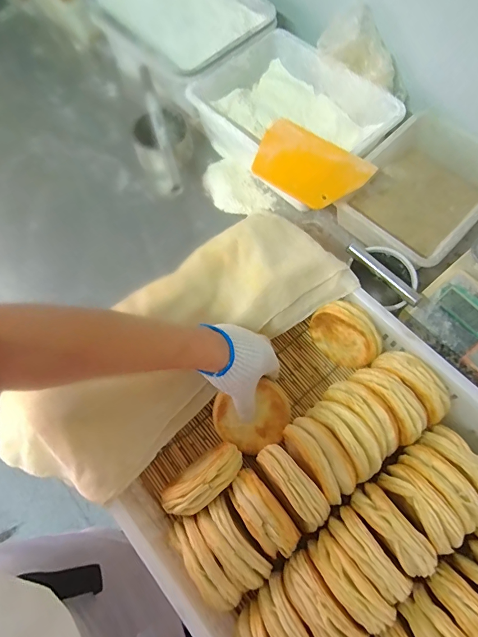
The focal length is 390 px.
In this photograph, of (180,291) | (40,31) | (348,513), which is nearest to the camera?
(348,513)

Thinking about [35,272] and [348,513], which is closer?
[348,513]

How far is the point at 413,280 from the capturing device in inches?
23.46

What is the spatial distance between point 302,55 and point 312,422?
79.2 centimetres

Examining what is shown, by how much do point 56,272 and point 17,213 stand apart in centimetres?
17.4

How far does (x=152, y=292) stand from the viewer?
529mm

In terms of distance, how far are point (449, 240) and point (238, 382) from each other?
0.427 metres

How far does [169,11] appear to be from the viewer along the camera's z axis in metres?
0.890

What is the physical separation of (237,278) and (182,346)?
7.31 inches

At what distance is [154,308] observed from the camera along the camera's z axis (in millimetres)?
524

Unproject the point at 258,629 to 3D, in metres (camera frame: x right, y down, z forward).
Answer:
(0.021, 0.332, 0.414)

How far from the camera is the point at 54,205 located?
2.616 feet

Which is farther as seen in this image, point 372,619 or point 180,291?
point 180,291

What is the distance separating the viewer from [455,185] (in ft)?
2.367

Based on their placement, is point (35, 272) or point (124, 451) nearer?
point (124, 451)

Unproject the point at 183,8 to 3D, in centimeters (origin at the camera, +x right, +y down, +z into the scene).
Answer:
(-12.7, -71.3, 89.5)

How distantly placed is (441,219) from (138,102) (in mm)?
706

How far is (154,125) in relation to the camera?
0.757 meters

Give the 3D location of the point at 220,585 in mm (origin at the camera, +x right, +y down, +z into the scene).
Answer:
(-21, 293, 425)

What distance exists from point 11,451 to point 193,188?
21.37 inches

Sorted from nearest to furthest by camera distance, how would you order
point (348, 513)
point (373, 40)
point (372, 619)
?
point (372, 619)
point (348, 513)
point (373, 40)

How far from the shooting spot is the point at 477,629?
1.304 feet

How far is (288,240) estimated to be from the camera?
1.831 ft
